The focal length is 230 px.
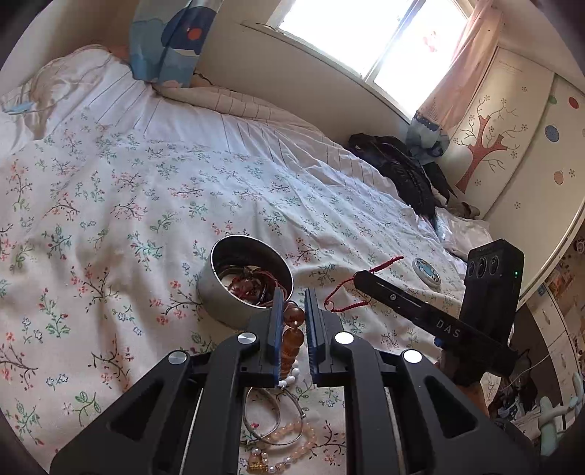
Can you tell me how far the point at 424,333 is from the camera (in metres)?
0.328

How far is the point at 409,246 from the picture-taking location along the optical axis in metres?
0.618

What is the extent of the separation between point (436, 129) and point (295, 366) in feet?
5.007

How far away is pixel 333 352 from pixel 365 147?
1.146 meters

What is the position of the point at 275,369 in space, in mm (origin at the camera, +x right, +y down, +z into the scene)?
(-5, 41, 62)

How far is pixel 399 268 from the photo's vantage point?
45.5cm

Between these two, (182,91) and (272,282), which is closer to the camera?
(272,282)

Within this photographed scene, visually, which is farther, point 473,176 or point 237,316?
point 473,176

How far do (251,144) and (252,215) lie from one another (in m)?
0.350

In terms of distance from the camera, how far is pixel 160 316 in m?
0.174

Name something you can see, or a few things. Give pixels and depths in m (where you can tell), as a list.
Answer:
- small round box (426,272): 0.506 m
- round metal tin (234,303): 0.199 m
- silver bangle (274,413)
- amber bead bracelet (291,336)
- red cord (352,306)
- pale pink bead bracelet (298,453)

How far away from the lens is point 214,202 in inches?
13.34

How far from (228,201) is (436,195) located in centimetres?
127.1

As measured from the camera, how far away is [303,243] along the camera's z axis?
36.2 centimetres

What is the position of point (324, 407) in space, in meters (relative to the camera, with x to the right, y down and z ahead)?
(0.034, 0.170, 0.177)

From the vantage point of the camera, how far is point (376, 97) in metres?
1.074

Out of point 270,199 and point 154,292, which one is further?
point 270,199

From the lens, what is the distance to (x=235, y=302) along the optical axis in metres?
0.198
